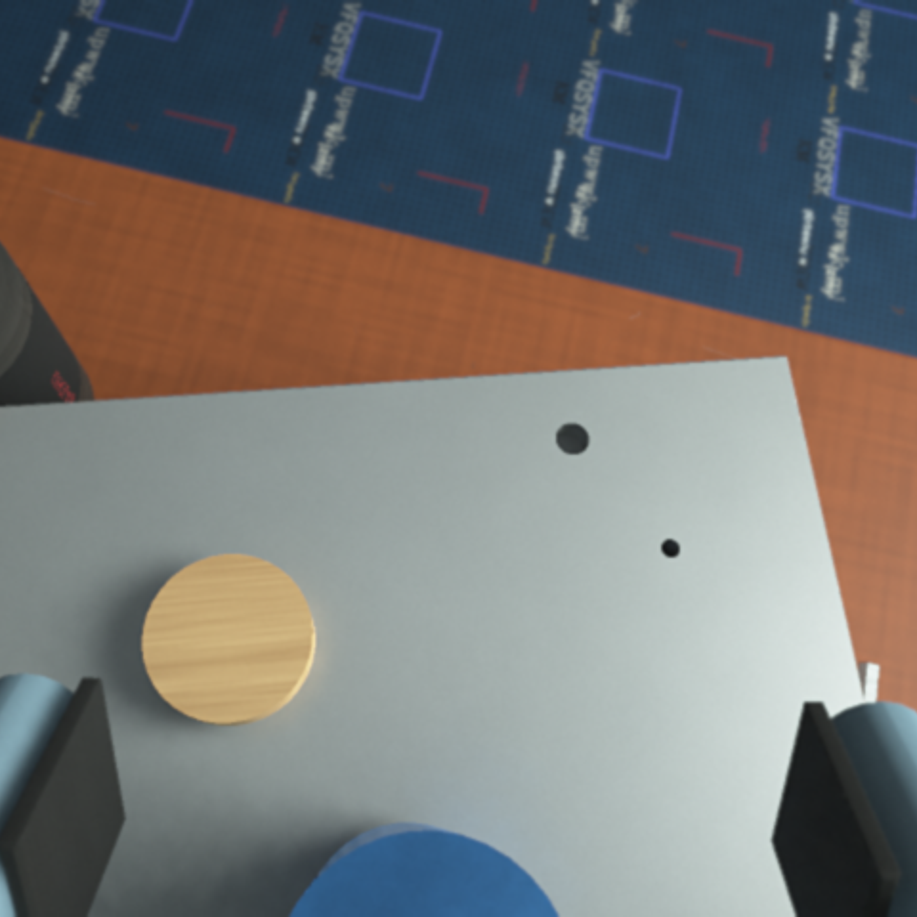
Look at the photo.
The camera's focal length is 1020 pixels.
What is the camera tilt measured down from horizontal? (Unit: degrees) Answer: 70
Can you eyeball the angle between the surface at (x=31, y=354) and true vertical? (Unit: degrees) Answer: 0
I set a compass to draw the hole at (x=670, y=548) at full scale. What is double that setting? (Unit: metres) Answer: 0.004
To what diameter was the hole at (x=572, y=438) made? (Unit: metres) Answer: 0.007
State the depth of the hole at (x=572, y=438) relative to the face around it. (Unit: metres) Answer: 0.007
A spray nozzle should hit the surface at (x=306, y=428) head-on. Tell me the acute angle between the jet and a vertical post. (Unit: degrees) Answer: 0
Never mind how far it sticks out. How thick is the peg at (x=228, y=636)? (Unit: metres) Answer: 0.032
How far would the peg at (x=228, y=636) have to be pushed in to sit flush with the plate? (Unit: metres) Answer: 0.008
